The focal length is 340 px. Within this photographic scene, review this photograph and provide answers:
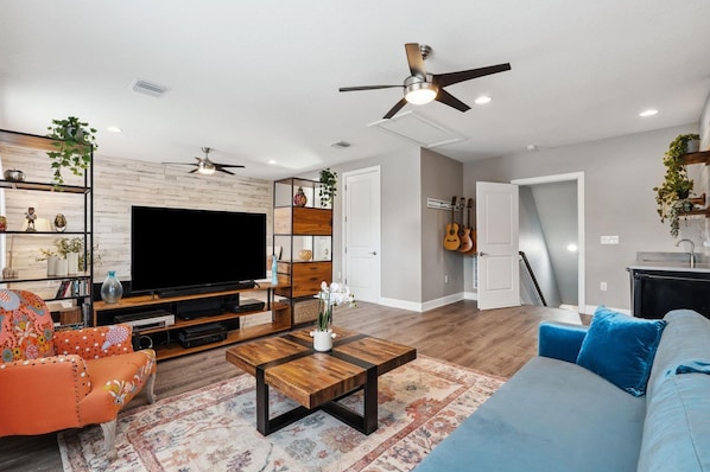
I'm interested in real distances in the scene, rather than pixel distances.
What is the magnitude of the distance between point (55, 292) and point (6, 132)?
1.23 metres

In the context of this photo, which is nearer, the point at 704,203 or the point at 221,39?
the point at 221,39

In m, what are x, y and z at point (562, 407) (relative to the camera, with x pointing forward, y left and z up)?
(1.42, -0.86, -0.71)

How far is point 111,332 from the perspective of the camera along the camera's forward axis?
7.36ft

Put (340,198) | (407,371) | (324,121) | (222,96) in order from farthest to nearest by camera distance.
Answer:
(340,198)
(324,121)
(222,96)
(407,371)

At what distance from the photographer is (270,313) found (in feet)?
15.7

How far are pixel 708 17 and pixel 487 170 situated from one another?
3.77 m

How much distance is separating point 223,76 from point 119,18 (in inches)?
33.5

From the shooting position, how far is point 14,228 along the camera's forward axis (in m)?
4.78

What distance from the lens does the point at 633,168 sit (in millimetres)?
4535

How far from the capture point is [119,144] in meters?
4.89

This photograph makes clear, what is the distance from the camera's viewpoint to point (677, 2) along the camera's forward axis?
2.04 metres

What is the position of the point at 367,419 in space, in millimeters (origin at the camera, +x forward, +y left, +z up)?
(1922, -70, -1036)

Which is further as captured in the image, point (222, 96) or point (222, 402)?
point (222, 96)

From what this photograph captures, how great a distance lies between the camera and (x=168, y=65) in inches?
106

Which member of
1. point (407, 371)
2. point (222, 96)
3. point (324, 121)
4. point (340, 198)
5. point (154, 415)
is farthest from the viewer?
point (340, 198)

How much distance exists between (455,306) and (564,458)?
450cm

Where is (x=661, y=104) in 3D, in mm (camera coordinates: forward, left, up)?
(3543, -3135, 1340)

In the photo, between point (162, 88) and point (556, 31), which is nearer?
point (556, 31)

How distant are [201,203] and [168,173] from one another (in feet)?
2.65

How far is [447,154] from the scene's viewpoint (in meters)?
5.63

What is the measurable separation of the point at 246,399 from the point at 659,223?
5.15m

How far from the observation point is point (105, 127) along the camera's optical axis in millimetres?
4115
